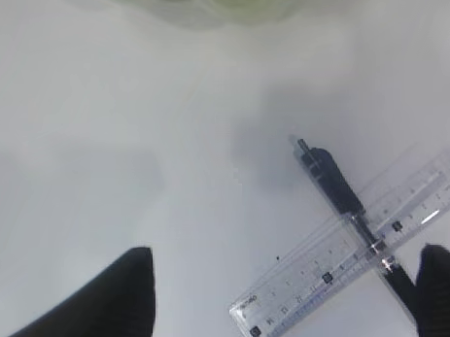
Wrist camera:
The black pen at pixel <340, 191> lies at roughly 283 mm from the camera.
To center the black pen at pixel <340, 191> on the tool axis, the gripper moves 34 mm to the right and 50 mm down.
